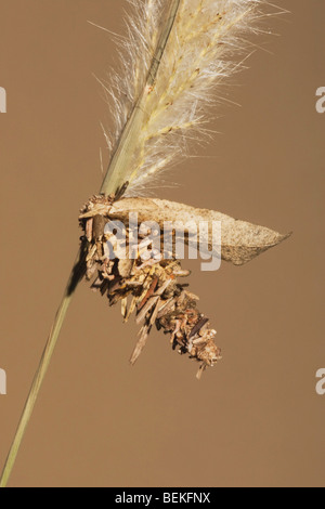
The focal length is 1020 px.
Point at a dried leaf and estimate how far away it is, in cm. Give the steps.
Location: (231, 229)
Endpoints: (116, 203), (274, 246)
Size in the image = √((274 - 116)² + (246 - 203)²) = 164 px
Physical size ≈ 2.4 cm
Distance = focal length × physical size / size in the image = 1020 × 2.4 / 164 = 14.9 cm
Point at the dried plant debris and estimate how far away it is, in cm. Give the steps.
Location: (159, 272)
Endpoints: (79, 218), (220, 352)
Size in the image = √((220 - 79)² + (352 - 218)²) = 195 px
Physical size ≈ 2.9 cm
Distance = focal length × physical size / size in the image = 1020 × 2.9 / 195 = 15.2 cm
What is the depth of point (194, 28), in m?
0.154
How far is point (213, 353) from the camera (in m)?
0.151
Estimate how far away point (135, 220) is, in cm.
14.9
